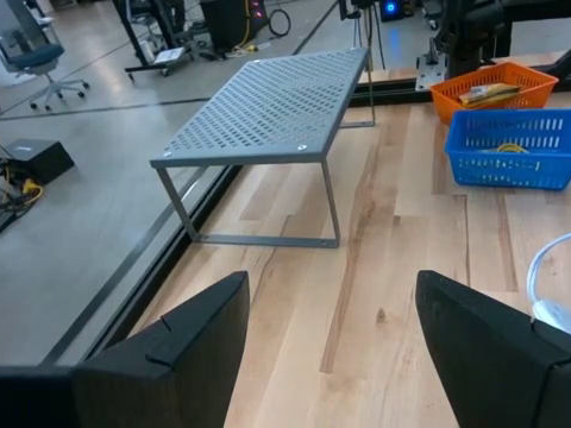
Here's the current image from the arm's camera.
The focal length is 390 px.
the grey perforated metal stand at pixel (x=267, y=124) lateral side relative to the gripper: left
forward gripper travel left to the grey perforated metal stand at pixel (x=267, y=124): 0.377 metres
